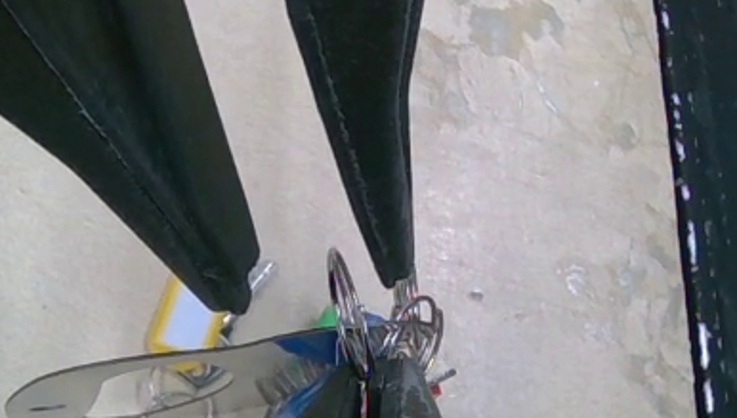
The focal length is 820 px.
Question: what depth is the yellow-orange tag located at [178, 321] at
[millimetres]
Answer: 289 mm.

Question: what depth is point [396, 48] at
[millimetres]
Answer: 93 mm.

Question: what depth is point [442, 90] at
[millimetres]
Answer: 351 mm.

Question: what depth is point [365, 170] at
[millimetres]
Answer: 107 mm.

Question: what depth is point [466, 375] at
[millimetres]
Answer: 310 mm.

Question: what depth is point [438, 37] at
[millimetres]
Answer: 359 mm.

